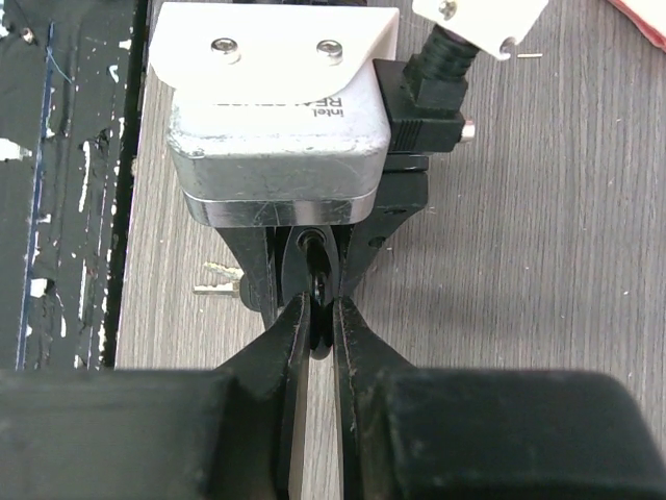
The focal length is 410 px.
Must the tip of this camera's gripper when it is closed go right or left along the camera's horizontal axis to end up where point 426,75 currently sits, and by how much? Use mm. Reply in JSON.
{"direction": "right", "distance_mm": 23}

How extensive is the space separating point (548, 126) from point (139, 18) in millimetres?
270

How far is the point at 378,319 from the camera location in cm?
24.0

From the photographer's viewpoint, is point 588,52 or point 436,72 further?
point 588,52

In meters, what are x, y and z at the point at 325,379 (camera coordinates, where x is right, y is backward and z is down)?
(-0.001, -0.244, 0.075)

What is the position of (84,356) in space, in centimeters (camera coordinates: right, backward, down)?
(-16.3, -27.3, 6.9)

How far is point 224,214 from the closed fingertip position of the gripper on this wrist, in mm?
68

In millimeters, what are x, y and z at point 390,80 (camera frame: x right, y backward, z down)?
(14, -90, -38)

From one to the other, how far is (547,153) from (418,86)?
0.176 metres

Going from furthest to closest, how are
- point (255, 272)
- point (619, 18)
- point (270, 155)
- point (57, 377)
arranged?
point (619, 18), point (255, 272), point (270, 155), point (57, 377)

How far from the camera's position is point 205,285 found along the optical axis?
259 millimetres

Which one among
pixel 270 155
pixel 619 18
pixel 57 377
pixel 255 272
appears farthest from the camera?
pixel 619 18

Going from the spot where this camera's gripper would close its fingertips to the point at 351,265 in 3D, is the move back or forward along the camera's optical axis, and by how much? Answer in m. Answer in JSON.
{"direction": "forward", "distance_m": 0.031}

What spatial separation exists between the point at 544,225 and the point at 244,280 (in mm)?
173

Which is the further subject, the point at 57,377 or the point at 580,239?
the point at 580,239

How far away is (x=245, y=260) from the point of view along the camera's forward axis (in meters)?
0.174

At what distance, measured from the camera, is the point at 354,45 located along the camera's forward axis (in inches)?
3.29

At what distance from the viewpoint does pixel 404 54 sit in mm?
242

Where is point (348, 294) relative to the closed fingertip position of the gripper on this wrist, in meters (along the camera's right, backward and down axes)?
(0.012, -0.048, 0.001)

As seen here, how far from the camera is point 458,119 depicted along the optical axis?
0.301 ft

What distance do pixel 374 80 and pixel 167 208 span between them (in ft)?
0.704

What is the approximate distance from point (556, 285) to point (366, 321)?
10.7cm

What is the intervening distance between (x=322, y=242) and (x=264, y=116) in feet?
0.284

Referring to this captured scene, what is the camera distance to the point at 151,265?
26.6 centimetres

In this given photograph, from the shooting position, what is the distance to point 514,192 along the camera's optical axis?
0.753ft

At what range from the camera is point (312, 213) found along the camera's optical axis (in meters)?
0.095

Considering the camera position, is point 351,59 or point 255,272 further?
point 255,272
